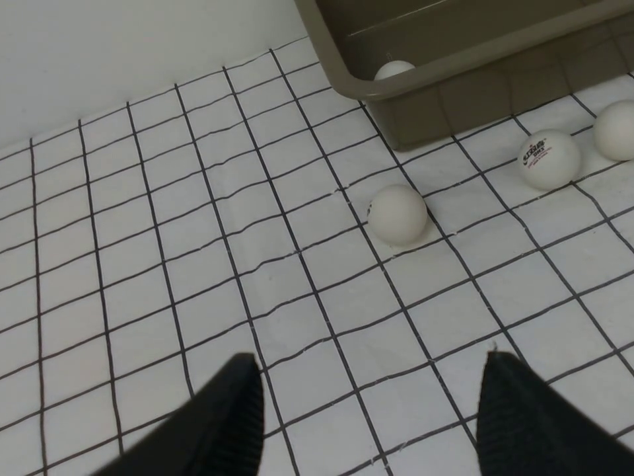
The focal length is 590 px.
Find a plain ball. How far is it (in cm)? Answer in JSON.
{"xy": [626, 123], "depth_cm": 39.3}
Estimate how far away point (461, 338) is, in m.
0.36
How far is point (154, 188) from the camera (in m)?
0.48
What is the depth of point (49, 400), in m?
0.39
